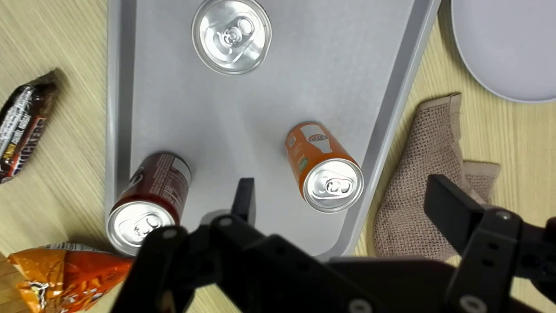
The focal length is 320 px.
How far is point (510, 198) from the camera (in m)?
0.448
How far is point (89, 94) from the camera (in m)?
0.318
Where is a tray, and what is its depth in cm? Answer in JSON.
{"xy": [247, 117], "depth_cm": 34.7}
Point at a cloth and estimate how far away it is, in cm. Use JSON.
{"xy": [410, 191], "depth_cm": 37.0}
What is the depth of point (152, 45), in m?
0.307
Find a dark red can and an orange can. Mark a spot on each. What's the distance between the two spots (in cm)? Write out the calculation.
Dark red can: at (157, 184), depth ≈ 27.8 cm
Orange can: at (313, 151), depth ≈ 28.3 cm
Gap in the image plane ≈ 14.0 cm
Depth gap = 28.3 − 27.8 = 0.5 cm
Straight-line distance = √(gap in the image plane² + depth gap²) = √(14.0² + 0.5²) = 14.0 cm
